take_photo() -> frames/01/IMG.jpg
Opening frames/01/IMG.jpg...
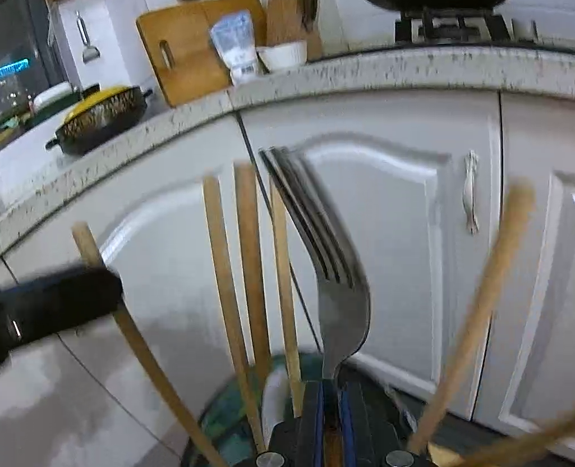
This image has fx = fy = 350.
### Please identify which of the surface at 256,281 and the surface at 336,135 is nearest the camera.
surface at 256,281

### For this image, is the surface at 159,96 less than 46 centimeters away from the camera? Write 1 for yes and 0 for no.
0

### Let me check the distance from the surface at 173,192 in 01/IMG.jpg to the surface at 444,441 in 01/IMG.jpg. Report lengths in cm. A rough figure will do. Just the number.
76

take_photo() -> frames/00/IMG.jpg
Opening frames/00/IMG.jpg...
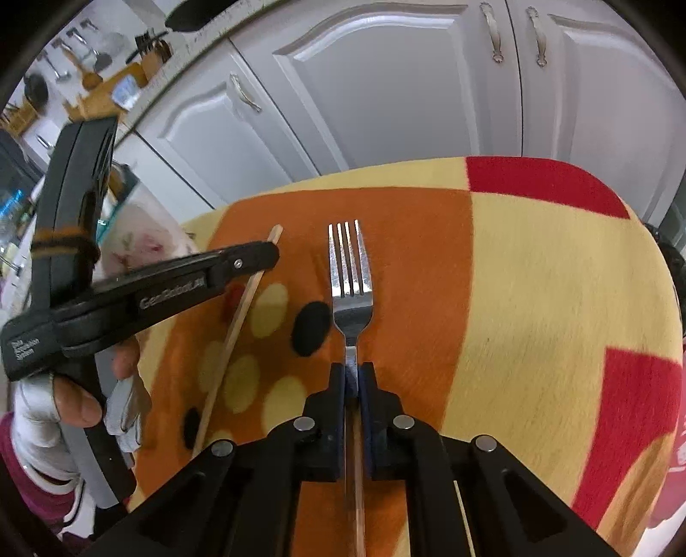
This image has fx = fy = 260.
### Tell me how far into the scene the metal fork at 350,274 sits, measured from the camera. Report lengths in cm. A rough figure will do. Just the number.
15

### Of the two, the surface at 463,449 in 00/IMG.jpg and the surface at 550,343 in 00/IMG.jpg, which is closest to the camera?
surface at 463,449 in 00/IMG.jpg

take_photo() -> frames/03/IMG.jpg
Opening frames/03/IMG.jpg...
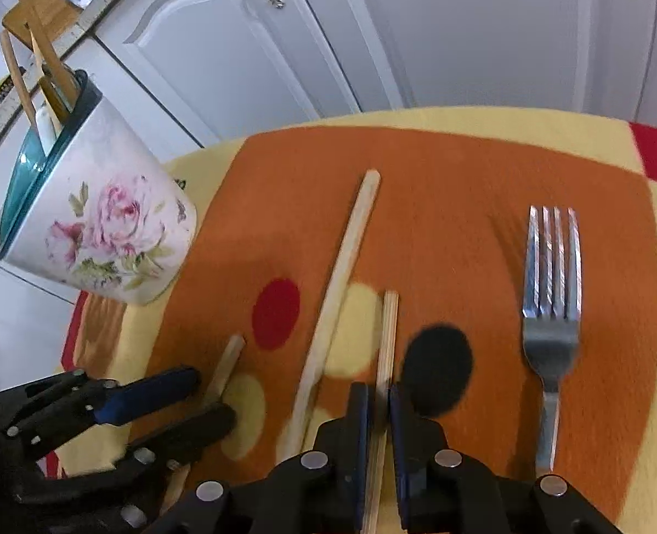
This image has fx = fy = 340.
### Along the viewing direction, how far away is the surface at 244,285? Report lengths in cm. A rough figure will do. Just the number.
18

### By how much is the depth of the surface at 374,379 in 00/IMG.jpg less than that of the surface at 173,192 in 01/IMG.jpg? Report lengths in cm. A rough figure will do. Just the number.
46

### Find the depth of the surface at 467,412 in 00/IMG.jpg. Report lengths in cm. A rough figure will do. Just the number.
11

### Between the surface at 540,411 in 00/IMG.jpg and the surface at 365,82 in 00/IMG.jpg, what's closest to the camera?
surface at 540,411 in 00/IMG.jpg

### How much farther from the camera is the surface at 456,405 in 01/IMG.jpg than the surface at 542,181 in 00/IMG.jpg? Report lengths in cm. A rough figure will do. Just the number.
48

